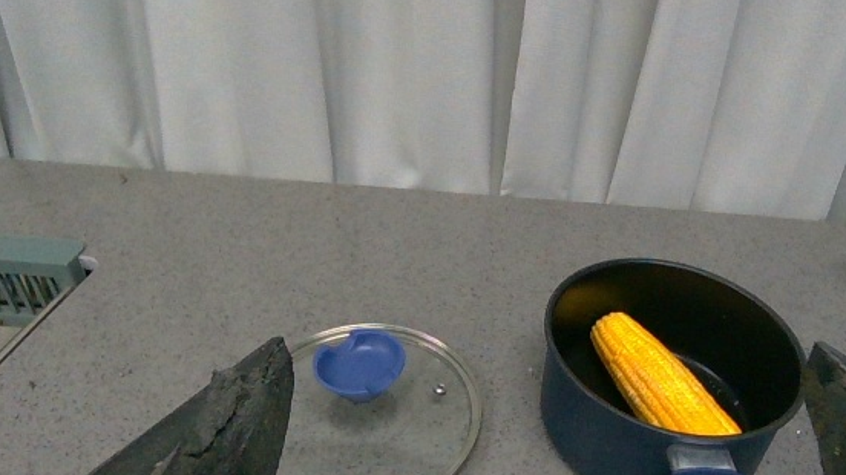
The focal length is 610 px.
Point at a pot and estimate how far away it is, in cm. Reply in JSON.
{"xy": [741, 350], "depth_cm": 44.9}
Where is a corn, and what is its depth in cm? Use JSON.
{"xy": [665, 396], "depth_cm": 38.8}
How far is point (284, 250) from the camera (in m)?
0.608
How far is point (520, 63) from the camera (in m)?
0.616
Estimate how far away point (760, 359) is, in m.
0.431
